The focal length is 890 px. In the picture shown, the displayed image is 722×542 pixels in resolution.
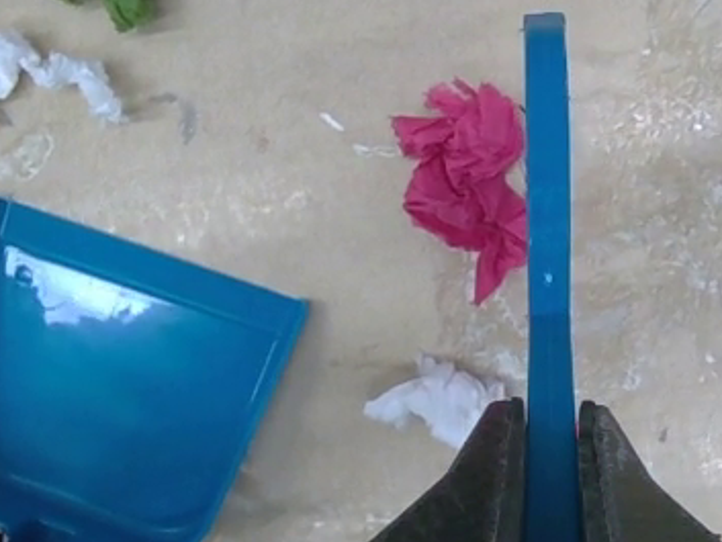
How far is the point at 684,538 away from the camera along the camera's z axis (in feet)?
0.279

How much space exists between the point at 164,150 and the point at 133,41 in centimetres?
4.0

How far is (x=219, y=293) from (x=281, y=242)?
0.099 ft

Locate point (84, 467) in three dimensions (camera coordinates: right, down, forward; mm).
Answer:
(-103, 76, 368)

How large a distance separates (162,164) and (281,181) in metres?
0.044

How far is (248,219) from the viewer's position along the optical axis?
34.4cm

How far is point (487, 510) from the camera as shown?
0.315ft

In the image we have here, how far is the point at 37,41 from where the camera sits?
0.357m

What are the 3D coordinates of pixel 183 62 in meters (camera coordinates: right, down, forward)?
(-0.061, -0.074, 0.344)

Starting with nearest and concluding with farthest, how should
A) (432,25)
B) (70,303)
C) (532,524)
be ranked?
(532,524)
(432,25)
(70,303)

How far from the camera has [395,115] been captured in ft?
1.070

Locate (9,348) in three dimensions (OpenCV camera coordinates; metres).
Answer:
(-0.130, 0.030, 0.372)

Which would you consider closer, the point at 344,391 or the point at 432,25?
the point at 432,25

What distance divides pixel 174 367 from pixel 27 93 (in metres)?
0.112

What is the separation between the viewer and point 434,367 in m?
0.327

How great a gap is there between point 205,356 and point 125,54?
113 mm

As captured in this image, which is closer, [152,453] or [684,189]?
[684,189]

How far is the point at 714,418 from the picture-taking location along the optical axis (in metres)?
0.307

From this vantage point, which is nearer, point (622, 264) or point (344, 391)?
point (622, 264)

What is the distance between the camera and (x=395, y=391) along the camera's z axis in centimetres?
32.1

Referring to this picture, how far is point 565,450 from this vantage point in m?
0.114

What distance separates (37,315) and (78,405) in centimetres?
3.7

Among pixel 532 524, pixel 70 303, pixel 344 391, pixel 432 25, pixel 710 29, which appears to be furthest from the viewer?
pixel 70 303
